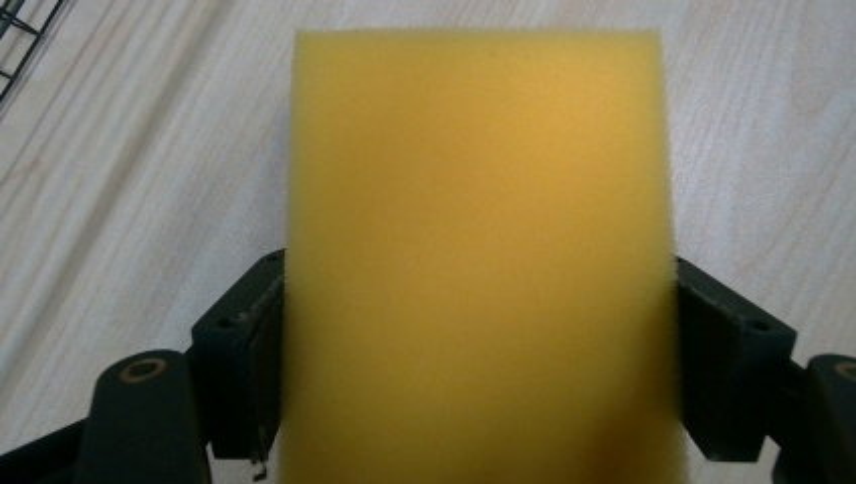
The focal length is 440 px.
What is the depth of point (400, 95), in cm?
7.4
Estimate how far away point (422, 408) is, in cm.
7.1
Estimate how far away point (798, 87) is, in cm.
11.3
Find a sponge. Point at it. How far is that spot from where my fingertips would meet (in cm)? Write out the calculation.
Where the fingertips would meet: pixel (465, 271), depth: about 11.4 cm
Sponge: pixel (475, 220), depth: about 7.3 cm
Forward = object depth - fingertip depth = 7.3 - 11.4 = -4.1 cm
Right of the fingertips: about -0.2 cm
Down from the fingertips: about -1.1 cm
Total distance = sqrt(forward^2 + right^2 + down^2) = sqrt((-4.1)^2 + (-0.2)^2 + (-1.1)^2) = 4.2 cm
